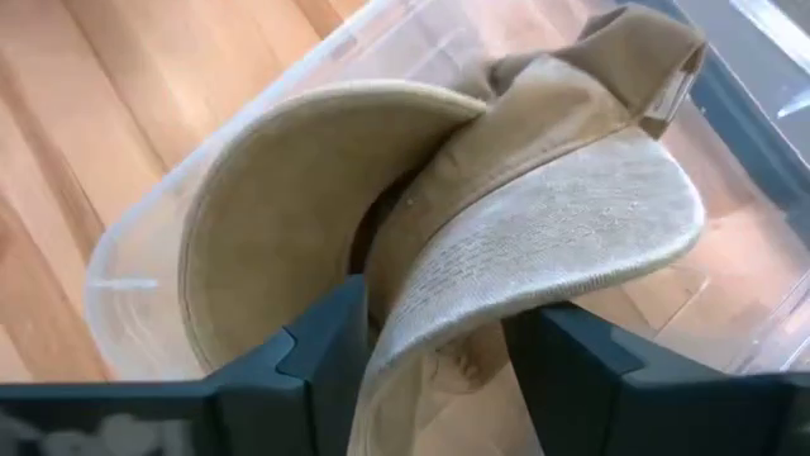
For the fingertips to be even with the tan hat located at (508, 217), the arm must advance 7 mm.
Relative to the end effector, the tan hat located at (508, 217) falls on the right.
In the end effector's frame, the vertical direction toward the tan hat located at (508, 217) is up.
